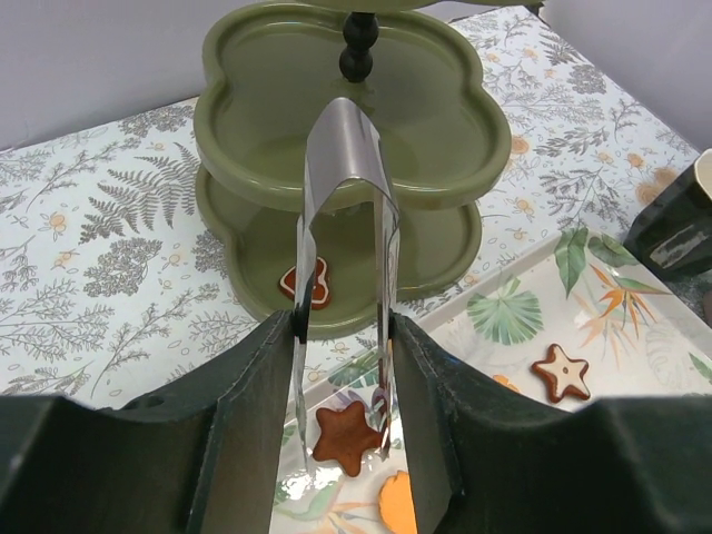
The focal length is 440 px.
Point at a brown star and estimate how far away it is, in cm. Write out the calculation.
Position in the image: (347, 436)
Opposite edges: (344, 471), (350, 404)
Apparent size = √((350 − 344)² + (471 − 404)²) = 67 px
True size ≈ 4.8 cm
Distance = focal length × true size ÷ apparent size = 440 × 4.8 ÷ 67 = 31.5 cm
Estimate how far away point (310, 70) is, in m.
0.328
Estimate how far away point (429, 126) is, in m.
0.309
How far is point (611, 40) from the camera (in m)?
0.611
